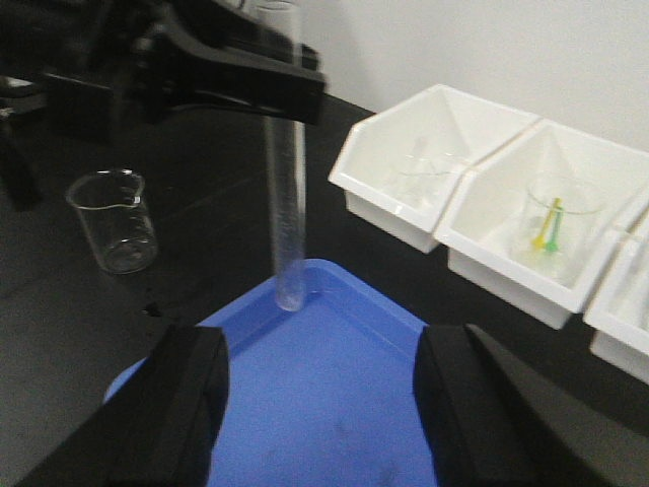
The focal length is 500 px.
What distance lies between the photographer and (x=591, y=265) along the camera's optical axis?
45.9 centimetres

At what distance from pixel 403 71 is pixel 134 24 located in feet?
2.312

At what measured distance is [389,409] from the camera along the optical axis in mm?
442

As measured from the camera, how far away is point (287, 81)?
0.696 feet

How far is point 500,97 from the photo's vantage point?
0.741m

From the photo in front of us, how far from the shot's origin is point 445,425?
9.2cm

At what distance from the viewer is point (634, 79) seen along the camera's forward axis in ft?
1.998

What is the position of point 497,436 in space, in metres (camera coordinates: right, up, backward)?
(0.029, -0.034, -0.084)

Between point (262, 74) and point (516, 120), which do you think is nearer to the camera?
point (262, 74)

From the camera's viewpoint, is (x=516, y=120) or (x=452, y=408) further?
(x=516, y=120)

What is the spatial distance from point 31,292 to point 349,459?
0.384 metres

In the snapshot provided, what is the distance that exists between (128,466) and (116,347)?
0.462 meters

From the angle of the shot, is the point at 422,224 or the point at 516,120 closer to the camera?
the point at 422,224

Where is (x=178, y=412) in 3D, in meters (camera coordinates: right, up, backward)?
(-0.025, -0.031, -0.087)

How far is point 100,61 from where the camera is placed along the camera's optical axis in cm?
19.2

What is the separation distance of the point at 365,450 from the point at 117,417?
1.199ft

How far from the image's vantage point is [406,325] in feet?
1.568

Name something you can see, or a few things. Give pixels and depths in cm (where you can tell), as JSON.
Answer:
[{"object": "white open-front bins", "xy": [508, 217], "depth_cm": 65.0}, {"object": "clear beaker", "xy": [114, 221]}]
